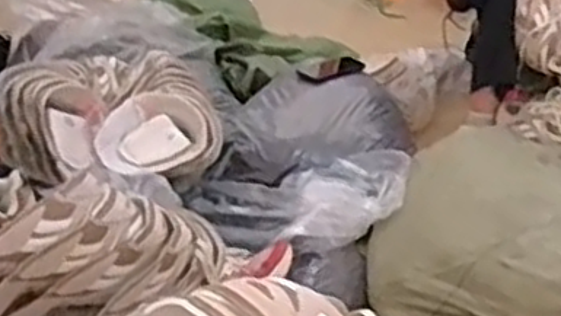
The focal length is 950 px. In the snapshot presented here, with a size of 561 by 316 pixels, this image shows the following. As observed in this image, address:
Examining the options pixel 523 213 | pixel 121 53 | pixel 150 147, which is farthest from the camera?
pixel 121 53

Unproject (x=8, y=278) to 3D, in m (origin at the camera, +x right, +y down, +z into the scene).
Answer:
(-0.291, 0.130, 1.042)

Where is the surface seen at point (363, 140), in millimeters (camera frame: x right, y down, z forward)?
(164, -35, 1868)

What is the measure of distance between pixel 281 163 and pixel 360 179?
6.25 inches

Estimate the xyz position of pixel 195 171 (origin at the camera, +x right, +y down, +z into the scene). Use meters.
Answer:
(-0.155, 0.025, 1.771)

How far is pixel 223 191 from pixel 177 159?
0.119m

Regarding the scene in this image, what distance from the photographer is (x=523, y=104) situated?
6.378 ft

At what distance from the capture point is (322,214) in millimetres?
1623

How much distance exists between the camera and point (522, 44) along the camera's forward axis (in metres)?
1.871

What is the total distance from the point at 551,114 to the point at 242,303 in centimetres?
136.7

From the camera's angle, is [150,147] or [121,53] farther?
[121,53]

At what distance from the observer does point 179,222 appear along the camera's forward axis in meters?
1.189

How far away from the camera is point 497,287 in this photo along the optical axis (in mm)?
1445

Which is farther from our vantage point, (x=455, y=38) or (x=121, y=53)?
(x=455, y=38)

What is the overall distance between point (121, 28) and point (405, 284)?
1.110m

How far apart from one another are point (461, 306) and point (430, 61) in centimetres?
103.1

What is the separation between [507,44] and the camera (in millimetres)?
1899

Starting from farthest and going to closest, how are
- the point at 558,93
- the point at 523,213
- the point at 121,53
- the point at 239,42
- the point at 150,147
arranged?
the point at 239,42, the point at 121,53, the point at 558,93, the point at 150,147, the point at 523,213

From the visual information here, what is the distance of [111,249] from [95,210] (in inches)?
1.90

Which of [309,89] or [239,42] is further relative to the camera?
[239,42]

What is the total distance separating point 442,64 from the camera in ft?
7.827

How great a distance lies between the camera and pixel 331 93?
2.039 metres

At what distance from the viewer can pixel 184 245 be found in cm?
115.7
